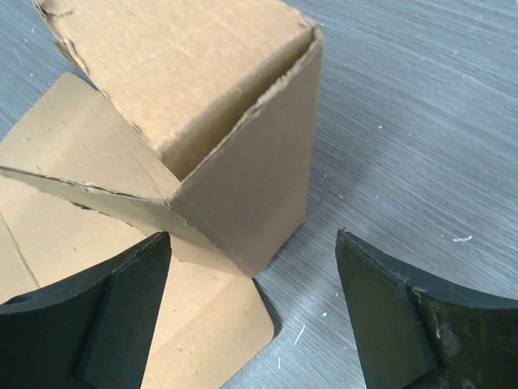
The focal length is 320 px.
tool tip to the cardboard near (213,79) ... 8.3 centimeters.
